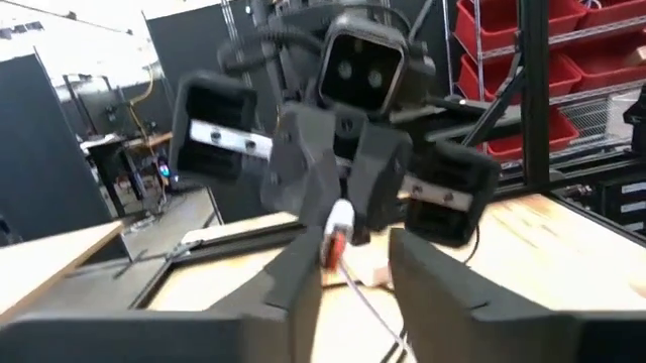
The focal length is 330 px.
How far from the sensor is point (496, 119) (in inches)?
22.61

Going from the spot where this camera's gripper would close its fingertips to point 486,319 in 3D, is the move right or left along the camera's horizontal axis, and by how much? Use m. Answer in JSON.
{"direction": "right", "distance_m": 0.016}

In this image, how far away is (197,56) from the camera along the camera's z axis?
2121 millimetres

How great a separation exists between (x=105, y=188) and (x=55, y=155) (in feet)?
3.723

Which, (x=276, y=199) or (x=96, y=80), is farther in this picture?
(x=96, y=80)

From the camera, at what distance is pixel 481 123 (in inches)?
22.79

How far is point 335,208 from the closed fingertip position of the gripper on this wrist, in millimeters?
19

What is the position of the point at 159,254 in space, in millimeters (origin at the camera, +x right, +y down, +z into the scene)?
(-1449, 611, 2842)

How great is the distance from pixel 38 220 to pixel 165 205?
1533mm

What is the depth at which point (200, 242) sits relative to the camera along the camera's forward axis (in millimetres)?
695

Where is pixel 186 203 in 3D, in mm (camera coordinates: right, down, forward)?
(-1779, 235, 4158)

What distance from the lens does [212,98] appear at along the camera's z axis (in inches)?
7.35

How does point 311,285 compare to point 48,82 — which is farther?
point 48,82

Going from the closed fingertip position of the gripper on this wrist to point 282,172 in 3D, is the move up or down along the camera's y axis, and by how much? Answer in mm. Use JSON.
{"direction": "up", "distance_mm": 25}

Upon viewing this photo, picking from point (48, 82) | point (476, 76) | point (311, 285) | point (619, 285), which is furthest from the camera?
point (48, 82)

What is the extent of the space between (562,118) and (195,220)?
3.307 m

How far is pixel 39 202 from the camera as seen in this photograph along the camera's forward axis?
265.9cm

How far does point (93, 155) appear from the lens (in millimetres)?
3526

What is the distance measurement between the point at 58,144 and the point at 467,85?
309.6 cm

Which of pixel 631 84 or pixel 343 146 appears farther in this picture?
pixel 631 84

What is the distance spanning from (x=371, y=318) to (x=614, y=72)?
2.335 m

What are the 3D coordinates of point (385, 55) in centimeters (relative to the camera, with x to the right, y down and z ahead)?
(3.4, -7.4, 18.6)

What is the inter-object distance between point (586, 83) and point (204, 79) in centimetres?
235.7

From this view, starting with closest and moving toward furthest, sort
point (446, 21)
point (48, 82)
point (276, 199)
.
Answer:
point (276, 199)
point (446, 21)
point (48, 82)

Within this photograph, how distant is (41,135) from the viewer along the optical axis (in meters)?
2.524

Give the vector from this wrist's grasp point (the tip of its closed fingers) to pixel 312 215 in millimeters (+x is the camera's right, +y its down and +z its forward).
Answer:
(-16, -6, 26)

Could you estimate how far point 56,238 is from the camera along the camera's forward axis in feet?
3.963
